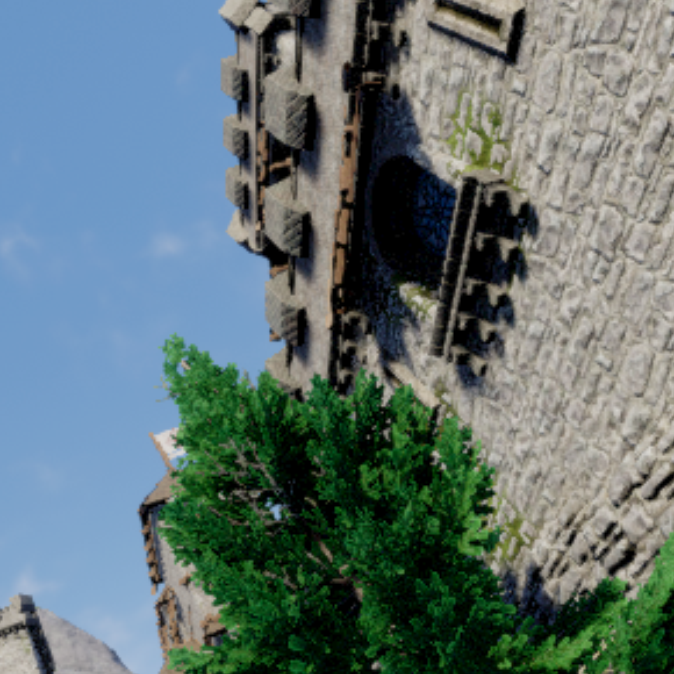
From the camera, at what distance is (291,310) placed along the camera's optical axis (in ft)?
74.0

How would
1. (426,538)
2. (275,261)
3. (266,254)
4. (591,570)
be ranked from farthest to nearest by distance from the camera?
(266,254)
(275,261)
(591,570)
(426,538)

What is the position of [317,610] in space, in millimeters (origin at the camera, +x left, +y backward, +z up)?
(132, -4658, -1801)

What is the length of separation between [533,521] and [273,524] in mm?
11543

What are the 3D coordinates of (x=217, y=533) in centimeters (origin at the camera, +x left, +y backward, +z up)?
(90, -539, -149)

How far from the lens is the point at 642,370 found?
41.7 feet

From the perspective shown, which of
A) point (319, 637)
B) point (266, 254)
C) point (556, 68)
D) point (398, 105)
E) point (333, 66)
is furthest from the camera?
point (266, 254)

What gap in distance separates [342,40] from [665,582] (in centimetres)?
1546

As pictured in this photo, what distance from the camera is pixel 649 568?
12446mm

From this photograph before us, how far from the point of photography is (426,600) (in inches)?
159

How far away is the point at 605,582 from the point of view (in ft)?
18.9

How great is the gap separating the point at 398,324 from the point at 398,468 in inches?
533

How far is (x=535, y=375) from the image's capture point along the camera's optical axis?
49.2 ft

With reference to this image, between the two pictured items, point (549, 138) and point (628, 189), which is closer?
point (628, 189)

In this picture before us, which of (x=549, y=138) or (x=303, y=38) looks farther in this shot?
(x=303, y=38)

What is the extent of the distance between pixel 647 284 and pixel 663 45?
132 inches

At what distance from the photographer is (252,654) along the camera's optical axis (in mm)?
5199

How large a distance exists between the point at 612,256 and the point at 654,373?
6.62 feet

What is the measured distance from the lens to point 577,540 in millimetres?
14292

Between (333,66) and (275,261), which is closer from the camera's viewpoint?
(333,66)

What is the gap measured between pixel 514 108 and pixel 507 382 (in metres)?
5.24

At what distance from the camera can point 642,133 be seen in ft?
39.1

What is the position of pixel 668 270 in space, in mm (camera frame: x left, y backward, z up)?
(-5003, -11955, 899)
